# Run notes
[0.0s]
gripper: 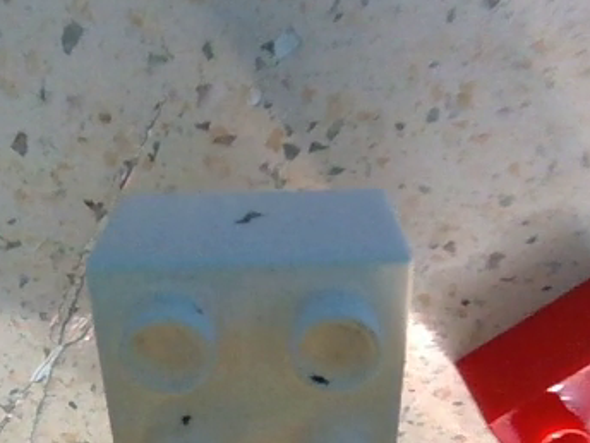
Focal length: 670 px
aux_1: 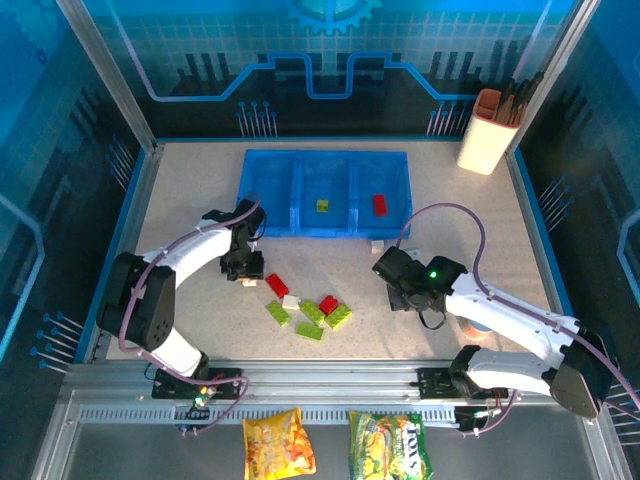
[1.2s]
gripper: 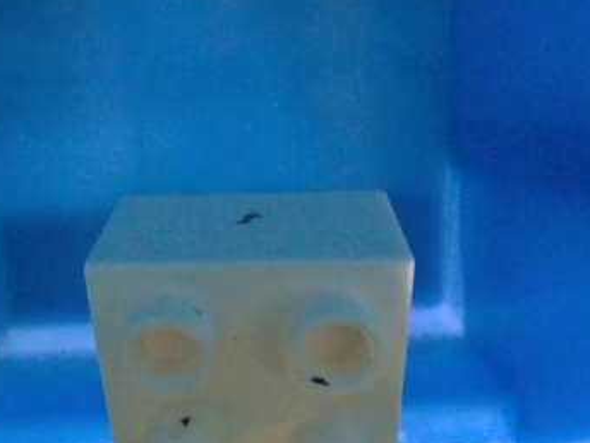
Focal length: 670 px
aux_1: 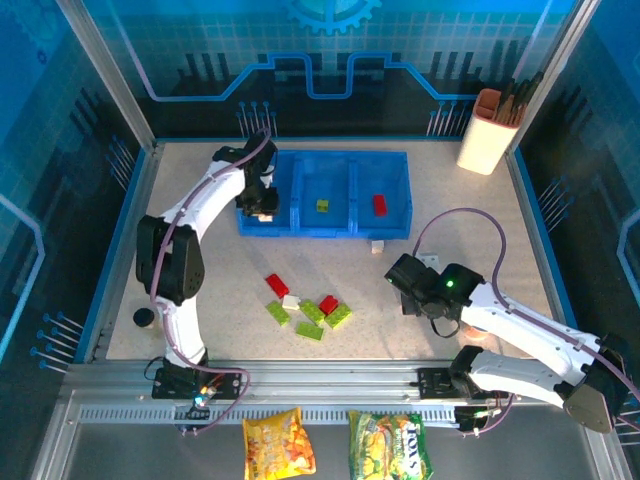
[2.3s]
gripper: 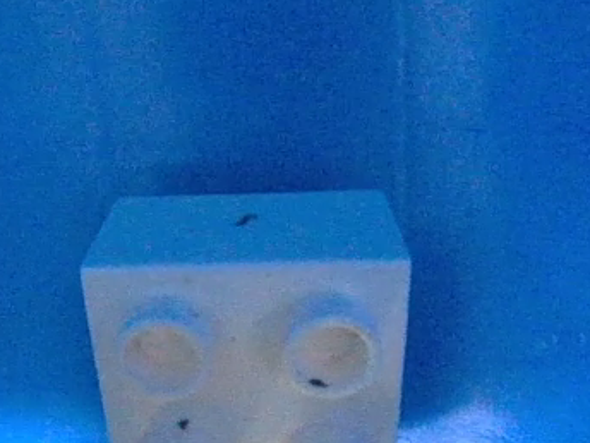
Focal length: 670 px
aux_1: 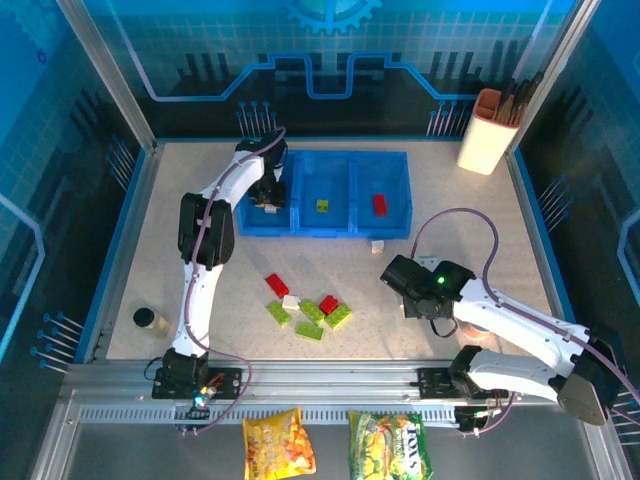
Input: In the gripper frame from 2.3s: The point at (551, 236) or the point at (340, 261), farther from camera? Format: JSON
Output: {"estimate": "point at (551, 236)"}
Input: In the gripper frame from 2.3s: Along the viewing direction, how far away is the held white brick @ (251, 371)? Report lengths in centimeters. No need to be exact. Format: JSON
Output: {"estimate_cm": 7}
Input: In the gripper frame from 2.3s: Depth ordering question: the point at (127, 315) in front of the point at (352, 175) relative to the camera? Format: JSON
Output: {"estimate": true}
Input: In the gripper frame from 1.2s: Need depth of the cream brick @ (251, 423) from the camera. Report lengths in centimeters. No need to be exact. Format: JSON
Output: {"estimate_cm": 8}
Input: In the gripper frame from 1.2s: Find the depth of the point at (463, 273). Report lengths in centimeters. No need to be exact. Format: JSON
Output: {"estimate_cm": 18}
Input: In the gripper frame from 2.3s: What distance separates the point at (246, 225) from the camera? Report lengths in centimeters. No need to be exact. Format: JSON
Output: {"estimate_cm": 8}
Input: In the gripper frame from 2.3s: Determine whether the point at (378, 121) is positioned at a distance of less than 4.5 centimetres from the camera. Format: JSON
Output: {"estimate": false}
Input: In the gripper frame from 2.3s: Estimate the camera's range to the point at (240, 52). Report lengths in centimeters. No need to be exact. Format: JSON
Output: {"estimate_cm": 9}
